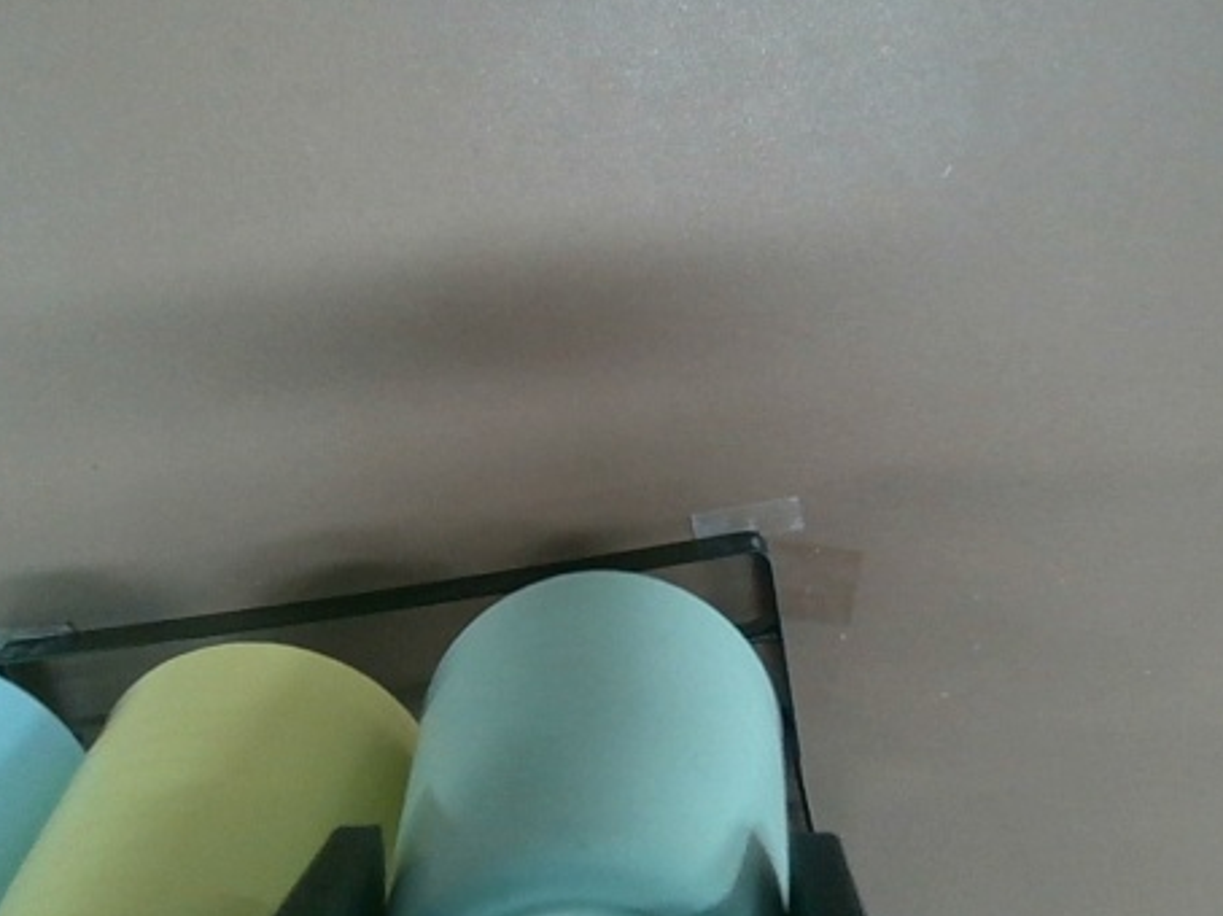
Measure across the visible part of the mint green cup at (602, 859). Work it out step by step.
Real size ≈ 5.6 cm
Endpoints: (397, 859), (790, 859)
Size in pixels = 790 - 397 = 393 px
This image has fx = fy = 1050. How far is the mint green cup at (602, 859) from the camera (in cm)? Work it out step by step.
Depth = focal length * real size / size in pixels = 1050 * 5.6 / 393 = 15.0 cm
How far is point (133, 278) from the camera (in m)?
0.267
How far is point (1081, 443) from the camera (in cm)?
28.3
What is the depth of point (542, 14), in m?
0.249
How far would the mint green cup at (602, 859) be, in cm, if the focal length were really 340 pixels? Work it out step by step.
Depth = focal length * real size / size in pixels = 340 * 5.6 / 393 = 4.8 cm
